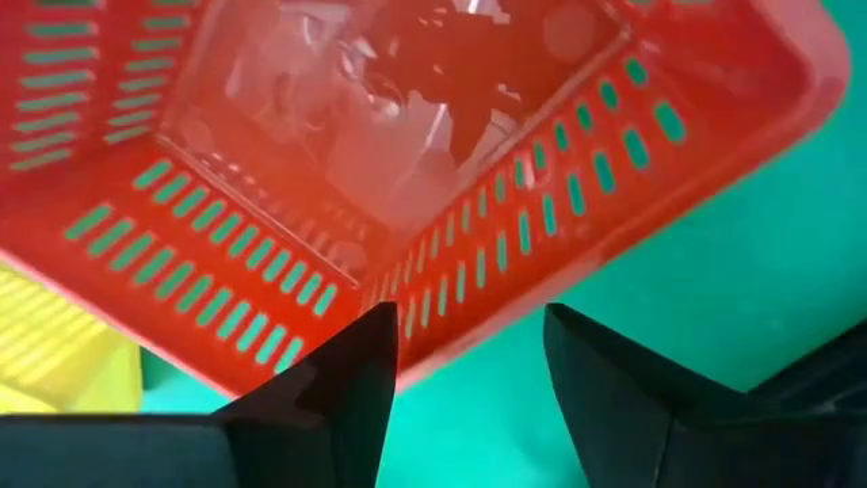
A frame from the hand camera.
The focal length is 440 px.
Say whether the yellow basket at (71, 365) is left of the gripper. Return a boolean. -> true
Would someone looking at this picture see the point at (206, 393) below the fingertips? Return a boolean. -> true
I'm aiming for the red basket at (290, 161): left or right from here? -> left
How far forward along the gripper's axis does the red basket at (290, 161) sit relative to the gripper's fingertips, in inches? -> 2.2 inches
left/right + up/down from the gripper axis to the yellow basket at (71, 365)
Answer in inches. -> left by 6.7 inches; down by 2.2 inches
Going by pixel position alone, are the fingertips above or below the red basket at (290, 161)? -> below
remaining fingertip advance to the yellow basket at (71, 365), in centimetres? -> 6.3 centimetres
